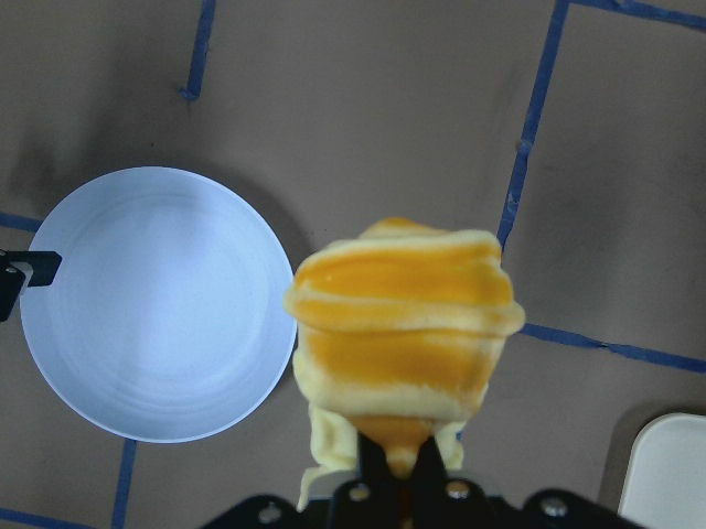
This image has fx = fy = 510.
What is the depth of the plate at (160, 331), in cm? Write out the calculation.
True span ~ 20.2 cm
Edges: (158, 168), (158, 442)
Span in the image = 442 - 168 = 274 px
Depth = focal length * true span / span in the image = 510 * 20.2 / 274 = 37.6 cm
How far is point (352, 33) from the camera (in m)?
0.361
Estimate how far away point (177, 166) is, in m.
0.376
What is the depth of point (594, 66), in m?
0.360
